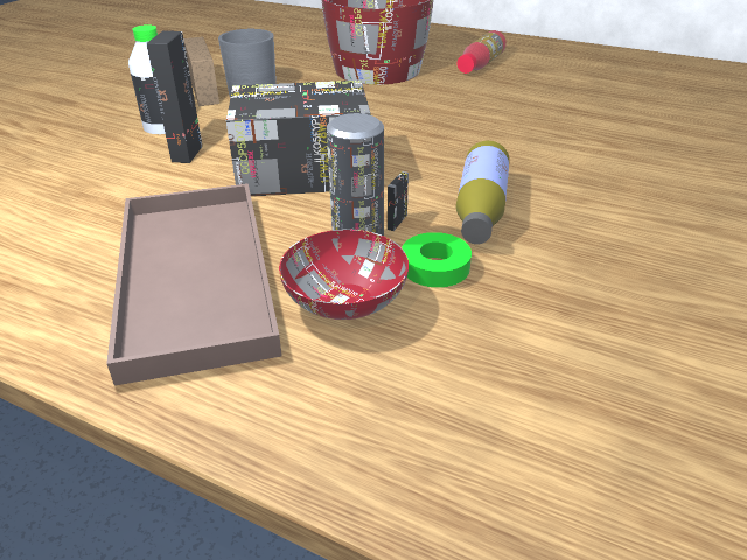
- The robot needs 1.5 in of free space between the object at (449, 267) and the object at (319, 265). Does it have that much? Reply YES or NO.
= NO
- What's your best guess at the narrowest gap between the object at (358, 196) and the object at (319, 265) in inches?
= 0.5
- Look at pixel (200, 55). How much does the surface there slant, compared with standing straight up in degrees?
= 89
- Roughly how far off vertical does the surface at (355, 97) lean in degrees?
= 90
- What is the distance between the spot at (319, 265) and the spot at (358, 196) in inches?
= 3.0
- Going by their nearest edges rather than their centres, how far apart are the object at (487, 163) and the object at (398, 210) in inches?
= 2.1
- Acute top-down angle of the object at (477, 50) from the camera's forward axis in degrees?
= 30
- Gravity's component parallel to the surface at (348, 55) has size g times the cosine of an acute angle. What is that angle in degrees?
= 11
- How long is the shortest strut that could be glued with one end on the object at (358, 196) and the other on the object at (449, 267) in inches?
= 1.1
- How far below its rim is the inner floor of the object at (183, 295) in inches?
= 0.8
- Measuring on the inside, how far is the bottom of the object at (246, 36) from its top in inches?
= 3.3
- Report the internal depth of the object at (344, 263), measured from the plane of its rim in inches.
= 1.6
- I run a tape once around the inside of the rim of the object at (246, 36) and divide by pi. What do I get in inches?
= 2.9
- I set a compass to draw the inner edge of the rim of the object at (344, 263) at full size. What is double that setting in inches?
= 4.4
